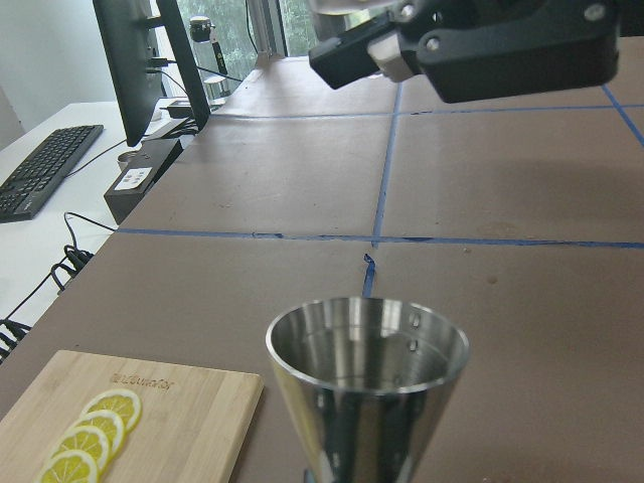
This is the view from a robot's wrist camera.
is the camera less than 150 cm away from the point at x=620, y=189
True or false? true
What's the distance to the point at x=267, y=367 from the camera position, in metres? 0.483 m
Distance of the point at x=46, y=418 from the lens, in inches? 17.4 in
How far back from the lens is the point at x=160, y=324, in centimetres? 55.0 cm
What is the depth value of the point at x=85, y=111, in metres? 1.454 m
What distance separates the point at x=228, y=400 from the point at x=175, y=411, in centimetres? 5.0 cm
